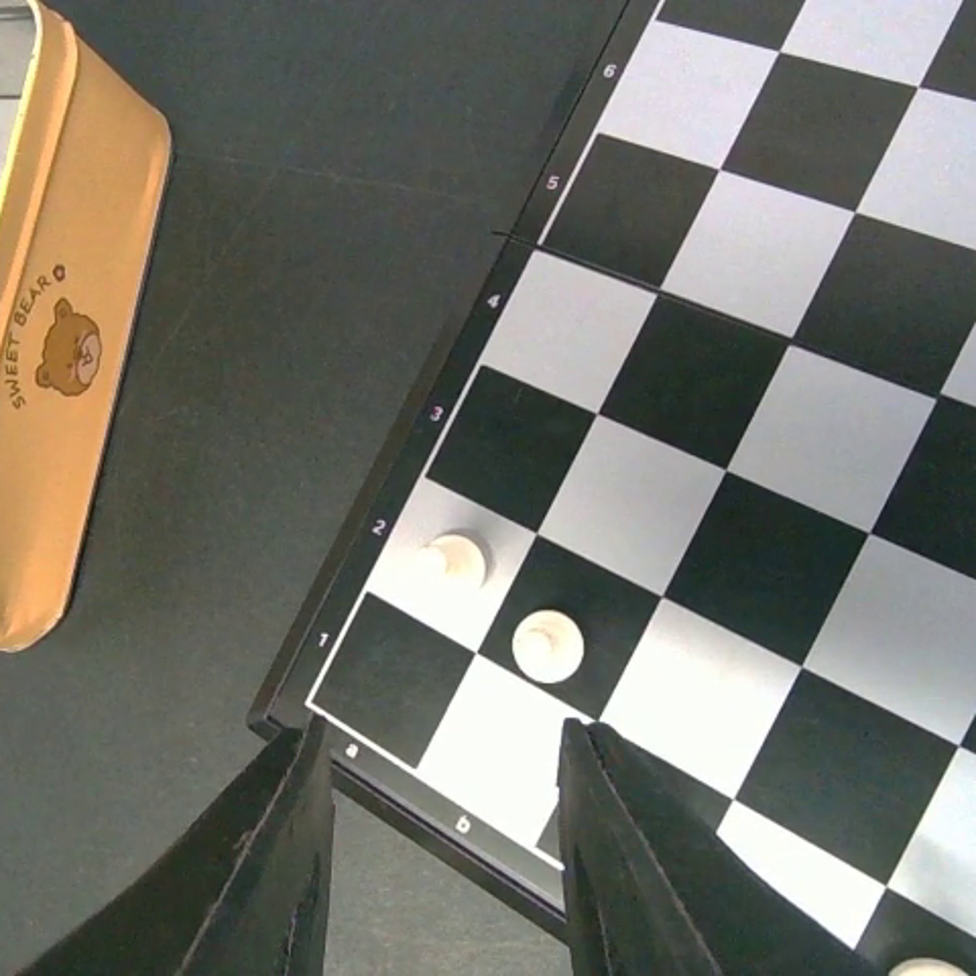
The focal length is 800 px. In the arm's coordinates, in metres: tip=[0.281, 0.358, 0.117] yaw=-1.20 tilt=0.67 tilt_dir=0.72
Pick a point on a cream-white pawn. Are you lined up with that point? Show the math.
Cream-white pawn: at (543, 645)
Going straight down, the gripper lands at: (549, 701)
Gap right in the picture ≈ 0.001 m
Gap up in the picture ≈ 0.013 m
Picture right, in the arm's axes = (cos(yaw), sin(yaw)) = (cos(-1.20), sin(-1.20)) = (0.362, -0.932)
Picture up, in the arm's axes = (-sin(yaw), cos(yaw)) = (0.932, 0.362)
Move = gap right × picture right + gap up × picture up = 0.001 × (0.362, -0.932) + 0.013 × (0.932, 0.362) = (0.012, 0.004) m
New position = tip + move = (0.281, 0.358) + (0.012, 0.004) = (0.293, 0.362) m
Length of the move = √(0.012² + 0.004²) = 0.013 m
Lined up (within 0.02 m)? 0.013 < 0.02, so yes
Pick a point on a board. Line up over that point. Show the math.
Board: at (747, 415)
Going straight down, the gripper lands at: (549, 701)
Gap right in the picture ≈ 0.047 m
Gap up in the picture ≈ 0.062 m
Picture right, in the arm's axes = (cos(yaw), sin(yaw)) = (cos(-1.20), sin(-1.20)) = (0.362, -0.932)
Picture up, in the arm's axes = (-sin(yaw), cos(yaw)) = (0.932, 0.362)
Move = gap right × picture right + gap up × picture up = 0.047 × (0.362, -0.932) + 0.062 × (0.932, 0.362) = (0.075, -0.021) m
New position = tip + move = (0.281, 0.358) + (0.075, -0.021) = (0.356, 0.337) m
Length of the move = √(0.075² + (-0.021)²) = 0.078 m
Already lined up (within 0.02 m)? 0.078 ≥ 0.02, so no
